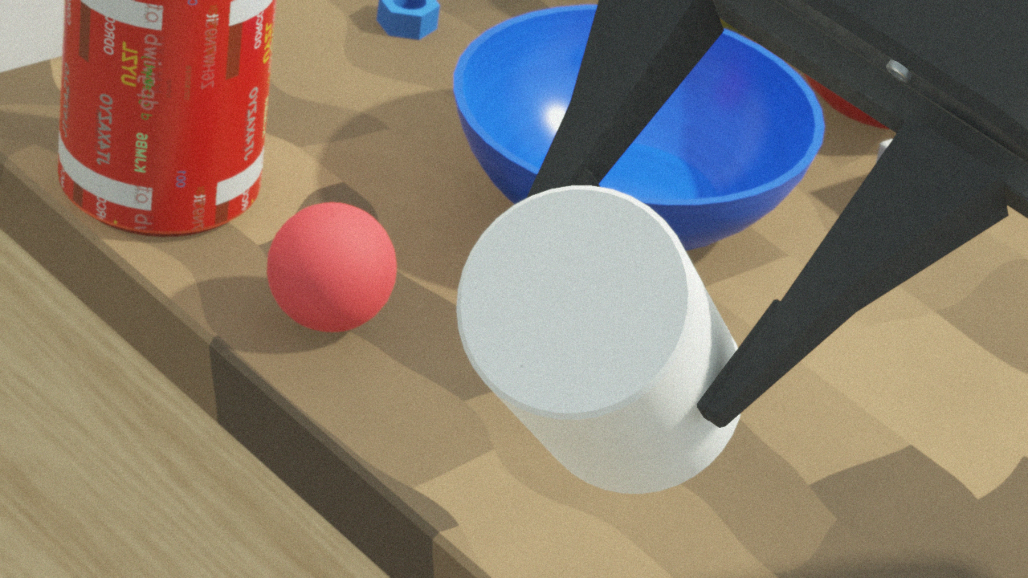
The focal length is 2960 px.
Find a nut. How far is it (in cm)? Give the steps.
Location: (408, 18)
Edges: (377, 20), (438, 20)
Size in pixels = 438 - 377 = 61 px
Actual size ≈ 2.2 cm
Depth = focal length * actual size / size in pixels = 2960 * 2.2 / 61 = 106.8 cm
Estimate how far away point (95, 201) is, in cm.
94.2
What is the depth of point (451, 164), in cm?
100.4
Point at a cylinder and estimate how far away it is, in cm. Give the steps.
Location: (597, 336)
Edges: (499, 398), (703, 286)
Size in pixels = sqrt((703 - 499)^2 + (398 - 286)^2) = 233 px
Actual size ≈ 4.1 cm
Depth = focal length * actual size / size in pixels = 2960 * 4.1 / 233 = 52.1 cm
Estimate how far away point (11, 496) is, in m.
2.011
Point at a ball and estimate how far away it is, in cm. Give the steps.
Location: (331, 267)
Edges: (267, 267), (396, 267)
Size in pixels = 396 - 267 = 129 px
Actual size ≈ 3.9 cm
Depth = focal length * actual size / size in pixels = 2960 * 3.9 / 129 = 89.5 cm
